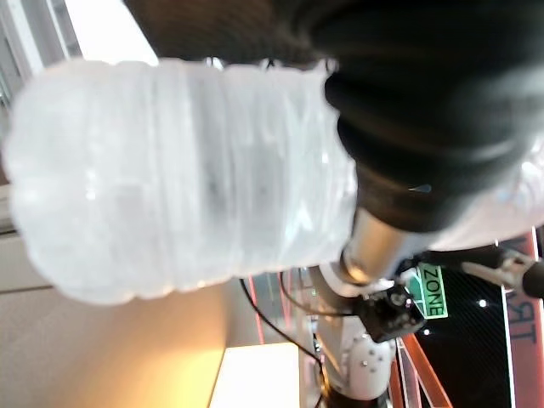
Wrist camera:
Estimate how far from the lens the surface at x=339, y=126 is. Use meters.
Answer:
0.081 metres
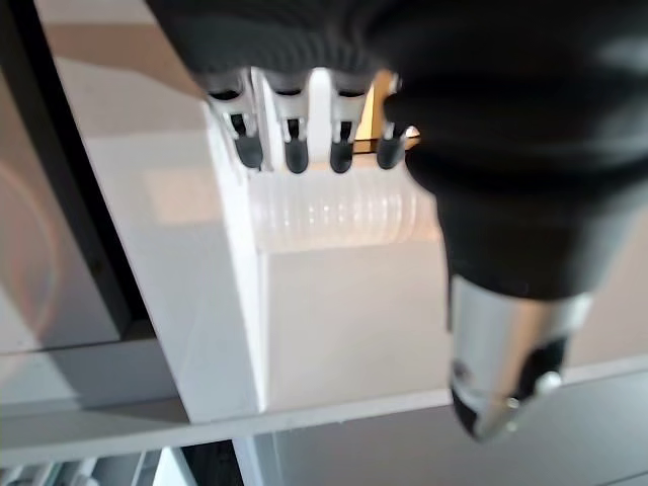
Estimate how far from the lens the surface at x=330, y=68 is. Use meters.
Answer:
0.076 metres
